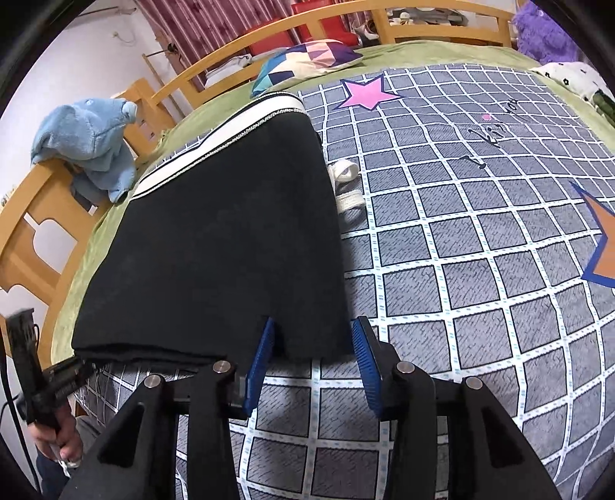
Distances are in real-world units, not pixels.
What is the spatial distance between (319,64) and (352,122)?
0.45 metres

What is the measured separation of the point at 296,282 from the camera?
0.14m

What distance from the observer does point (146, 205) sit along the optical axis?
0.811 ft

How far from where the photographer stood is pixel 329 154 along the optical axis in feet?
0.86

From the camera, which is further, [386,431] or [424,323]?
[424,323]

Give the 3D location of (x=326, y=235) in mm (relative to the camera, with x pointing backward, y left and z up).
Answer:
(-147, -8, 17)

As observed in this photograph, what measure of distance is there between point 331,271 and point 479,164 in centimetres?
19.3

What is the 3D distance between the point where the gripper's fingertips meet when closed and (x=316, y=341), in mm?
9

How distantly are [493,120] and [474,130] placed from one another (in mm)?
58

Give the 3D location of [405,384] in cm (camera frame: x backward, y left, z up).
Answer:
(-6.8, -3.1, -4.1)

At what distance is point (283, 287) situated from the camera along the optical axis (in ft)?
0.48

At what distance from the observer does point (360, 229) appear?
188mm

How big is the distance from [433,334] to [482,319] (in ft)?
0.11

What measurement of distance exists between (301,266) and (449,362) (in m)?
0.11

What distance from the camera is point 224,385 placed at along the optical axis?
0.07 m

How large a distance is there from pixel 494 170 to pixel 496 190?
0.03 meters

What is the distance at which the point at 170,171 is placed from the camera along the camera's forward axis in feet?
0.79

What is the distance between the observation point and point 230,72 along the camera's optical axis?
4.432 ft

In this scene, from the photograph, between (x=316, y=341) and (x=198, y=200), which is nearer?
(x=316, y=341)

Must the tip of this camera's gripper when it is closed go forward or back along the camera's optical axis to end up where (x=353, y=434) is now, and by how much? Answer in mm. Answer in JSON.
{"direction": "back", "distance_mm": 23}

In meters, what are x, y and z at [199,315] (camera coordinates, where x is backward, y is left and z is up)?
(-0.158, 0.083, -0.039)

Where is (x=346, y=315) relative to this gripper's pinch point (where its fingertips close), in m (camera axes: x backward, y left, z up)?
(-0.005, -0.019, 0.006)

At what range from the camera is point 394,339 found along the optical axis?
131 millimetres

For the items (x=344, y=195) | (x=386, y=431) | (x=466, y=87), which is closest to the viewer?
(x=386, y=431)

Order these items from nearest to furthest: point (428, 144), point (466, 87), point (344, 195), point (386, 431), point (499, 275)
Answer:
1. point (386, 431)
2. point (499, 275)
3. point (344, 195)
4. point (428, 144)
5. point (466, 87)

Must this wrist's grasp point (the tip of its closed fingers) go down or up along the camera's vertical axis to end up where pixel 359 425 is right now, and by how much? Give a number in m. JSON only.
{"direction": "down", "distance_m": 0.054}

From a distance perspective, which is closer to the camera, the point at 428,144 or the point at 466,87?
the point at 428,144
